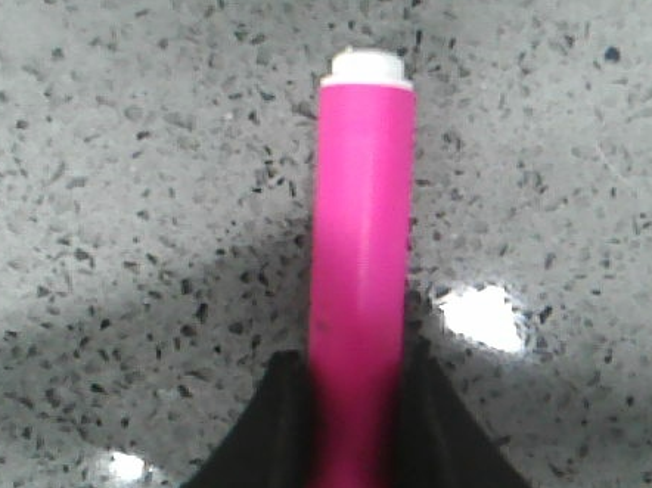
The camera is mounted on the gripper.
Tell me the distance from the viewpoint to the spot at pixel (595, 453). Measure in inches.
5.1 in

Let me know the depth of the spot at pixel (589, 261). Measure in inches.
5.0 in

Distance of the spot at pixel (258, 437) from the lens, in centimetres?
8.9 cm

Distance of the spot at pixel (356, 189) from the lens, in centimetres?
10.1 cm

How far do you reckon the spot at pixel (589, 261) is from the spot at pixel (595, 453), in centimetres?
3.4 cm

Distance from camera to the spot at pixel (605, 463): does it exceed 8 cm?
yes

